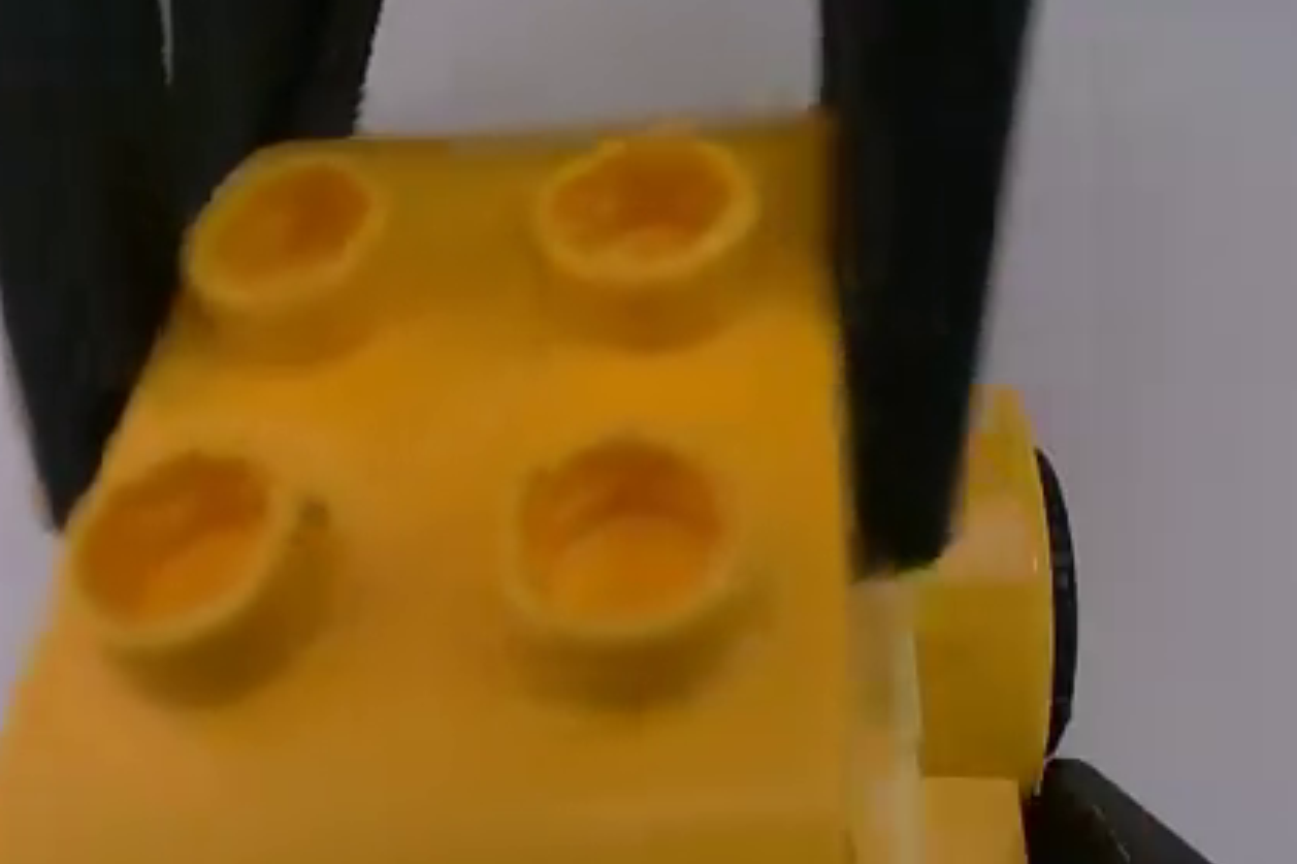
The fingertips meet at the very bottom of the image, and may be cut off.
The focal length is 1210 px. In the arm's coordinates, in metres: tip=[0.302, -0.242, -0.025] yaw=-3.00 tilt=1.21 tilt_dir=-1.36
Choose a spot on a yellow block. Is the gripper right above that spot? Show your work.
Yellow block: at (416, 794)
Where the gripper would land: (630, 834)
Gap right in the picture ~ 0.002 m
Gap up in the picture ~ -0.021 m (measured in the arm's xy plane; from this camera angle, the point appears above the landing spot)
Picture right, in the arm's axes = (cos(yaw), sin(yaw)) = (cos(-3.00), sin(-3.00)) = (-0.990, -0.141)
Picture up, in the arm's axes = (-sin(yaw), cos(yaw)) = (0.141, -0.990)
Move = gap right * picture right + gap up * picture up = 0.002 * (-0.990, -0.141) + (-0.021) * (0.141, -0.990) = (-0.005, 0.021) m
New position = tip + move = (0.302, -0.242) + (-0.005, 0.021) = (0.297, -0.221) m
Distance to move = sqrt((-0.005)**2 + 0.021**2) = 0.022 m
Lined up (within 0.02 m)? 0.022 >= 0.02, so no
